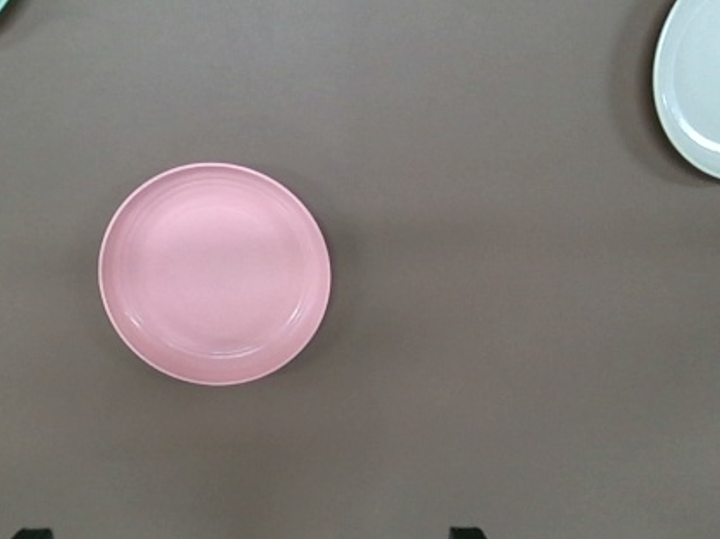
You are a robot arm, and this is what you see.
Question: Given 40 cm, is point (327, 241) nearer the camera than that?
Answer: No

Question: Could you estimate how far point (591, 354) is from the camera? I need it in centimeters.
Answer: Looks like 64.8 cm.

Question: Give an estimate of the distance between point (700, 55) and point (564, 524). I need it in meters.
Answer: Roughly 0.458 m in a straight line.

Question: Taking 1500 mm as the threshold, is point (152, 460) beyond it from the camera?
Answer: No

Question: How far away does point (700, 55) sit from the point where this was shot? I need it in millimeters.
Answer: Roughly 574 mm.

